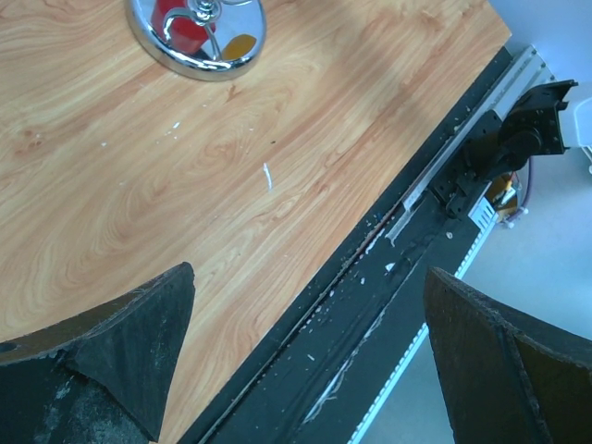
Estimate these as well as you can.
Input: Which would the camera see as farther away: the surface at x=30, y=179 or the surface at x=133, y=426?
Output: Of the two, the surface at x=30, y=179 and the surface at x=133, y=426, the farther is the surface at x=30, y=179.
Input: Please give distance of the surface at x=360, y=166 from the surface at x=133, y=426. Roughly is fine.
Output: The surface at x=133, y=426 lies at a distance from the surface at x=360, y=166 of about 0.43 metres.
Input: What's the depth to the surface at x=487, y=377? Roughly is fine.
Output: The z-distance from the camera to the surface at x=487, y=377 is 0.09 metres.
